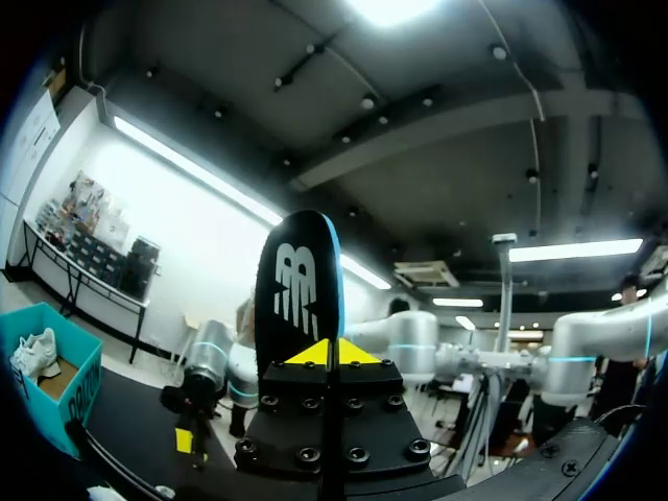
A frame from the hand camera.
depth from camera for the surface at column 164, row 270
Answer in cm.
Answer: 218.1 cm
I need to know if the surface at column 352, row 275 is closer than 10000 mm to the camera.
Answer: yep
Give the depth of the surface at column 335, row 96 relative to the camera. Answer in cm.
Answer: 186.3 cm
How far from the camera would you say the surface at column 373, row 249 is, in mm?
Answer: 4472 mm
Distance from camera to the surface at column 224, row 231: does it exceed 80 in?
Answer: yep
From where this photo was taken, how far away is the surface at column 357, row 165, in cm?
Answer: 238.5 cm
